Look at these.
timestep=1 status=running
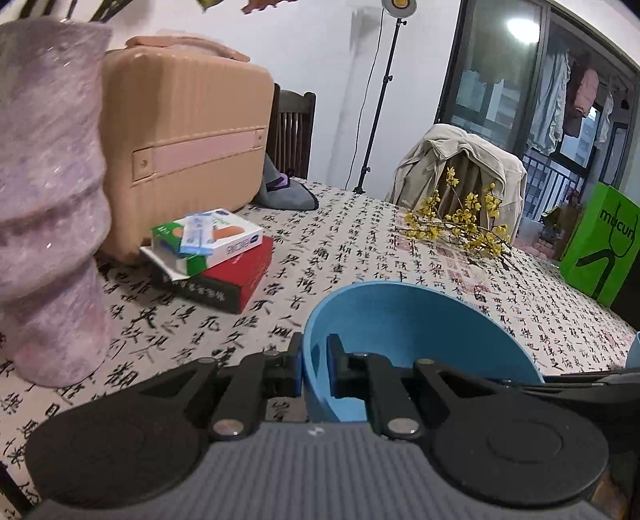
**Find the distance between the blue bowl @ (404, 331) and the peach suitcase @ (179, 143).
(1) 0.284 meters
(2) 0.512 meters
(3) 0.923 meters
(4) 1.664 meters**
1

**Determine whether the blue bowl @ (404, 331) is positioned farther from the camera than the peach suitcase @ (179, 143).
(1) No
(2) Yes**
1

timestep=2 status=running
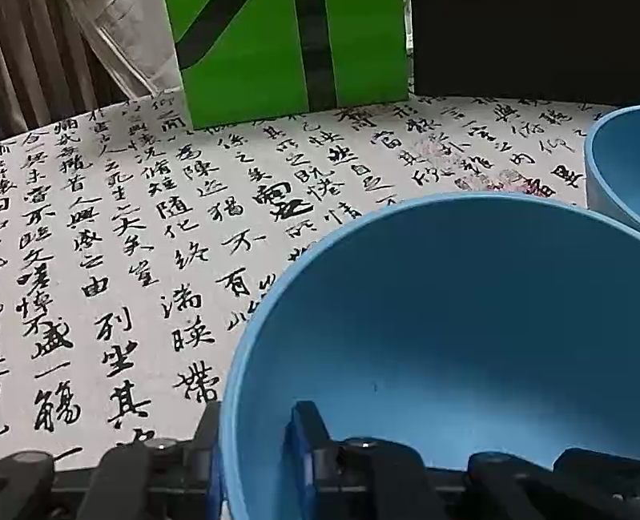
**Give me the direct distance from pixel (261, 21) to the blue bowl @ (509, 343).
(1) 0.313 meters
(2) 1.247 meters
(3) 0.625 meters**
1

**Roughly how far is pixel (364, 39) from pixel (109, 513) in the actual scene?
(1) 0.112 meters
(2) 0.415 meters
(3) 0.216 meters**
2

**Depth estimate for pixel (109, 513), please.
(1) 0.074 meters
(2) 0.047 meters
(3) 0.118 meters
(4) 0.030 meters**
1

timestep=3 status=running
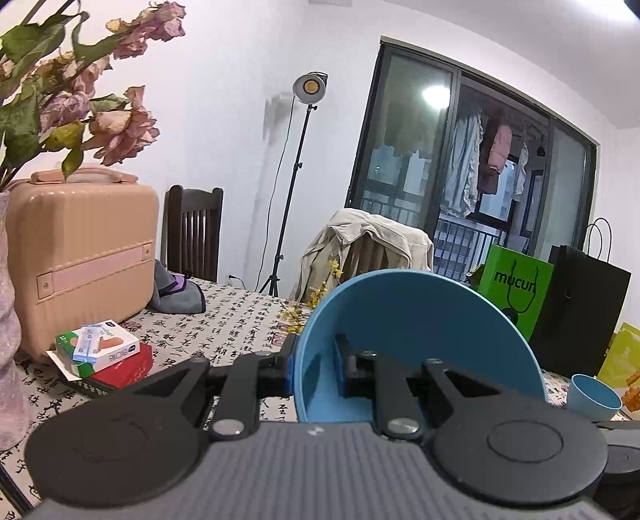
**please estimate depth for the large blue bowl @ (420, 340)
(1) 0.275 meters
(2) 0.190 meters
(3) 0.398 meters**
2

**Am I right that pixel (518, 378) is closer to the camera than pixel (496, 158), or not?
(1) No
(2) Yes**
2

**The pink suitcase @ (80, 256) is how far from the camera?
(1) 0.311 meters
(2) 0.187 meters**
1

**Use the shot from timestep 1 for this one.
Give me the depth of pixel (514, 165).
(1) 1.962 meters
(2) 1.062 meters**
2

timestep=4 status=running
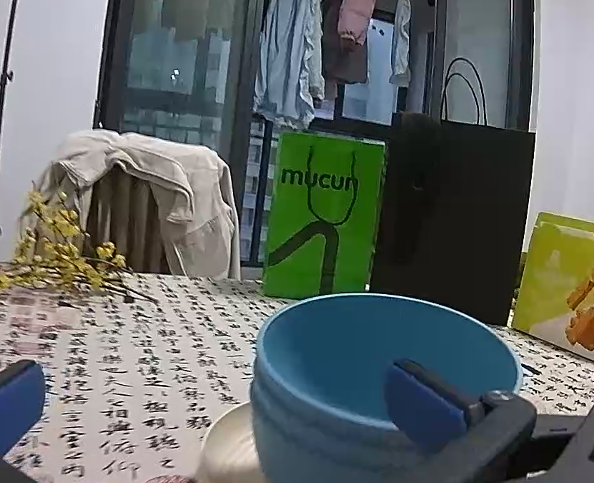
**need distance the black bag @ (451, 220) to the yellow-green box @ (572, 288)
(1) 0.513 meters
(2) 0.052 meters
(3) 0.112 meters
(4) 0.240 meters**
4

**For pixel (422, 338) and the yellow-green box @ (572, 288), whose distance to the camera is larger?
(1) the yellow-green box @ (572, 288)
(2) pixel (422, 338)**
1

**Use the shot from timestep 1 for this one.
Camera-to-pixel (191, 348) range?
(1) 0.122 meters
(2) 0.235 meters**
2

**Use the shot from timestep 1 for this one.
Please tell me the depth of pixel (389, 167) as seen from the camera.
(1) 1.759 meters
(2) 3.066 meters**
1

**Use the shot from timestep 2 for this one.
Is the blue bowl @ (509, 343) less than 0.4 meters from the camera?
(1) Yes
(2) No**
1

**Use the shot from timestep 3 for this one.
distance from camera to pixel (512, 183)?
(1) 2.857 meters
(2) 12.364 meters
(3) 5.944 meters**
1

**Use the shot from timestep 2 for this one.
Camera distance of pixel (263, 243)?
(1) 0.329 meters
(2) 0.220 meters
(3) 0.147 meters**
1

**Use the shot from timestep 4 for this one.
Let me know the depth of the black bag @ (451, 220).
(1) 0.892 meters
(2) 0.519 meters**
1

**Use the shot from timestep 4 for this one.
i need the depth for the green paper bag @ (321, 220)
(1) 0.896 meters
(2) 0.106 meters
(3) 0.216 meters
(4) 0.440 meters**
1

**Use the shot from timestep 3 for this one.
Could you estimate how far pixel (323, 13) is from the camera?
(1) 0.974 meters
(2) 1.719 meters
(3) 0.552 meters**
2

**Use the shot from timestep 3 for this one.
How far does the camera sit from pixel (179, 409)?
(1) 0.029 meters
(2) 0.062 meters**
2

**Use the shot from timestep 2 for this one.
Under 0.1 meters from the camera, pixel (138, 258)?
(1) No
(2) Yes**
1

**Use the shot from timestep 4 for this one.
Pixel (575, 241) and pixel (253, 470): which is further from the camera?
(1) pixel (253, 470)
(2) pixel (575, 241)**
2

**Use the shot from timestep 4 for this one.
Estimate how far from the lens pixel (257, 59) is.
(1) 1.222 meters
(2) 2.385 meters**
2

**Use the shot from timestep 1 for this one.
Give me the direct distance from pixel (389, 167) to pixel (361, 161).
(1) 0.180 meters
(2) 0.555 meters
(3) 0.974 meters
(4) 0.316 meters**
1

